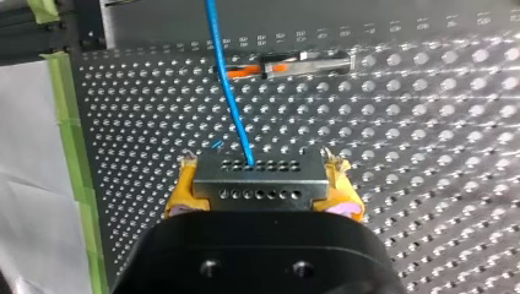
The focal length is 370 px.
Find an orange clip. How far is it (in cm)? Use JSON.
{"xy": [240, 72], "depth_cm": 36.7}
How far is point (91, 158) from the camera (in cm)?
52.4
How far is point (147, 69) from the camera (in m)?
0.43
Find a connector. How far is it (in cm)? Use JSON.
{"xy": [258, 184], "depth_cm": 11.9}
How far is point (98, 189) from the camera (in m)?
0.53
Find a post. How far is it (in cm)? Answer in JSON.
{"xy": [319, 59], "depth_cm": 32.7}
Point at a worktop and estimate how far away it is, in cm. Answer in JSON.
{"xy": [429, 153], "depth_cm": 30.1}
